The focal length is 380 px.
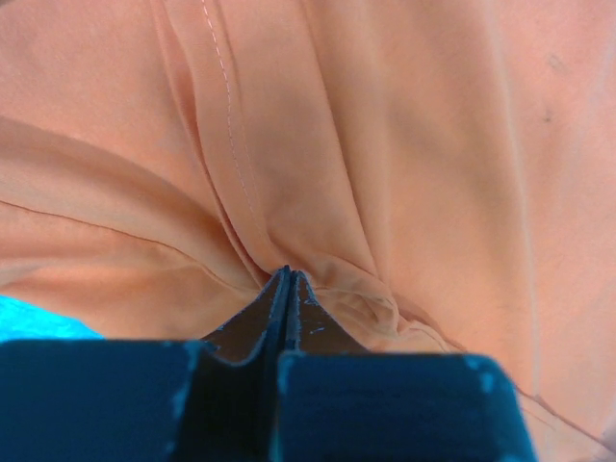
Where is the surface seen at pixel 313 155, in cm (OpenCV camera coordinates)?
(0.3, -3.1, 15.0)

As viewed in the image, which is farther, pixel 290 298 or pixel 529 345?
pixel 529 345

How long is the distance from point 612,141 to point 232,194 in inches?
7.61

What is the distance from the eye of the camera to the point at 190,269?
0.516 feet

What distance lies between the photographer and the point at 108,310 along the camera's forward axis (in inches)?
5.95

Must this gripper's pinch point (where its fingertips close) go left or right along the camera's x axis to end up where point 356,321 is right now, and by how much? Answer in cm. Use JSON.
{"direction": "right", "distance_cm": 3.1}

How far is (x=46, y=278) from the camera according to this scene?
0.141 meters

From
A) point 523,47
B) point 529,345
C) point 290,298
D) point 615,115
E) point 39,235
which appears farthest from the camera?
point 529,345

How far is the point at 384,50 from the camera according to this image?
0.144 meters

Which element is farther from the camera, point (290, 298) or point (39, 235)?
point (39, 235)

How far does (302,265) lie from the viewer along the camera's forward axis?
16.7cm

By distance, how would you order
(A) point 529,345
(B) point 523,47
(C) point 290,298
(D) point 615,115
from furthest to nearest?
1. (A) point 529,345
2. (D) point 615,115
3. (B) point 523,47
4. (C) point 290,298

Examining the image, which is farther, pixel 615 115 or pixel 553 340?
pixel 553 340

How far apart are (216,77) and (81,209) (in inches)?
2.60

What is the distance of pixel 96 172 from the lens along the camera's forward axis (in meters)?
0.131

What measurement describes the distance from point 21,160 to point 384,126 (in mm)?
132

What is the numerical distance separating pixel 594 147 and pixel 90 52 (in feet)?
0.744

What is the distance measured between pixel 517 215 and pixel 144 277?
0.181 meters

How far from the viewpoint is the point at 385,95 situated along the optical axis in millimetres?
151

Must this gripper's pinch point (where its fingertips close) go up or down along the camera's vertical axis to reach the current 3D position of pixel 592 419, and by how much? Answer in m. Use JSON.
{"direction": "down", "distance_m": 0.136}

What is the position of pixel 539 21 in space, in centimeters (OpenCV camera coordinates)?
(9.6, -8.8, 15.4)

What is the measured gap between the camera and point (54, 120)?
0.406 feet

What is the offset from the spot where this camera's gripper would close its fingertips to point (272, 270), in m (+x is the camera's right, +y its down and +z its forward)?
(-0.008, -0.002, 0.011)

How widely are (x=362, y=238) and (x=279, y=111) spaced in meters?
0.065

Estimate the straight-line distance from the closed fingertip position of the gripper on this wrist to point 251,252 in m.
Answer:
0.020

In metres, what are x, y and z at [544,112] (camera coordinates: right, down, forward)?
(0.110, -0.056, 0.173)

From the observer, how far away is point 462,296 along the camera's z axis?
0.689ft
